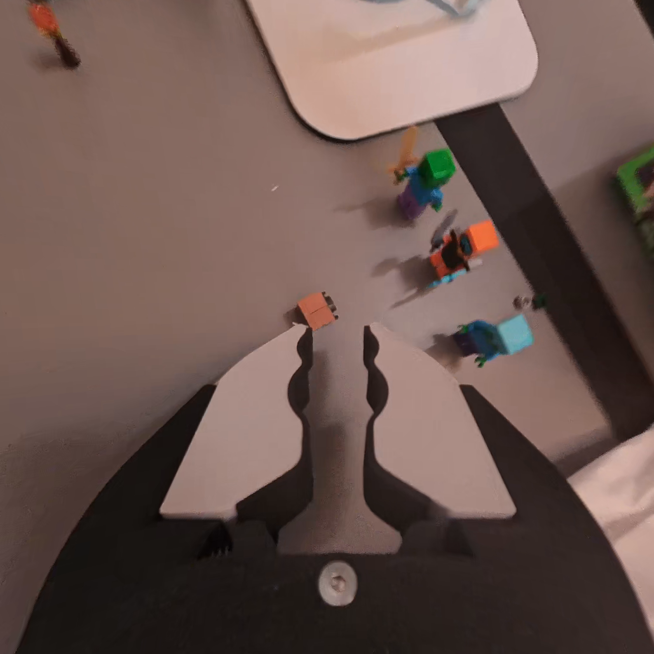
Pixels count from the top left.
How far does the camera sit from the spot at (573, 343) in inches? 8.0
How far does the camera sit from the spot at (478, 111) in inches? 8.4
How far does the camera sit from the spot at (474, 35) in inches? 8.5
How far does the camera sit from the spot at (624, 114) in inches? 9.2
